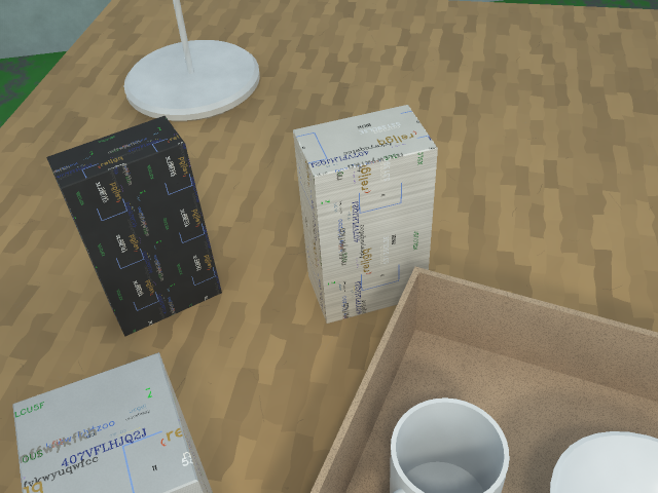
- the box at 140,221 camera distance: 536 millimetres
- more distant: the spot at pixel 467,475 or the spot at pixel 232,58: the spot at pixel 232,58
- distance camera to the spot at pixel 579,437: 515 millimetres
- the spot at pixel 483,373 range from camera: 558 millimetres
- distance camera to the spot at pixel 544,8: 972 millimetres
- range to the spot at pixel 422,393: 548 millimetres
- depth at the spot at pixel 599,346: 516 millimetres
